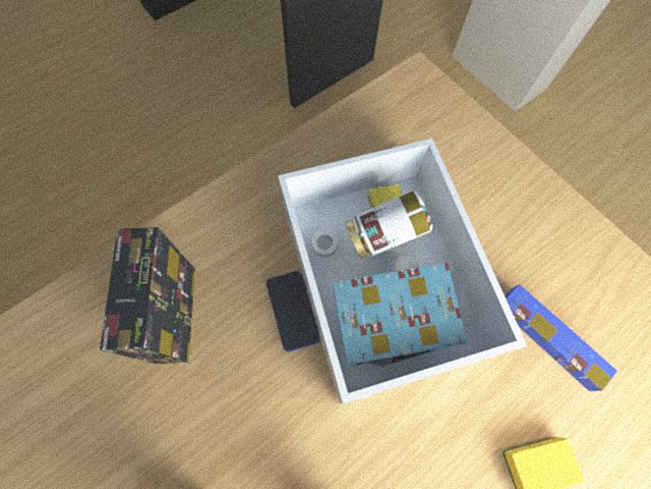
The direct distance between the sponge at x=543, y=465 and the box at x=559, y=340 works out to 0.205 meters.
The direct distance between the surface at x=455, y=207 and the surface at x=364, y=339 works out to 0.285 meters.
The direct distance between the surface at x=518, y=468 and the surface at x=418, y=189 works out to 0.530 meters.
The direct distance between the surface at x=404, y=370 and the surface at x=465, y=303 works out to 0.176 meters.
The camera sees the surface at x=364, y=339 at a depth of 0.679 meters.
